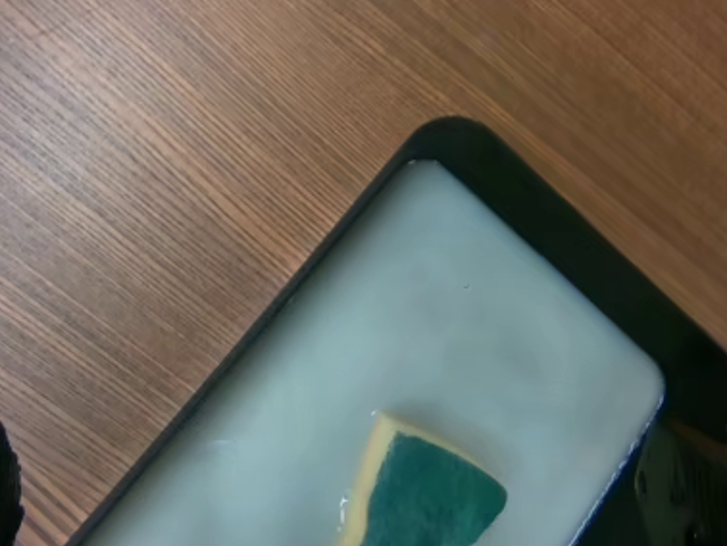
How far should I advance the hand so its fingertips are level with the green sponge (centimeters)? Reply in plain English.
The gripper's remaining advance to be level with the green sponge is 10.0 centimetres.
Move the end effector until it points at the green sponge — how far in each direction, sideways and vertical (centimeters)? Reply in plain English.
Lining up the fingers on the green sponge means moving them 3.9 centimetres right and 12.5 centimetres down.
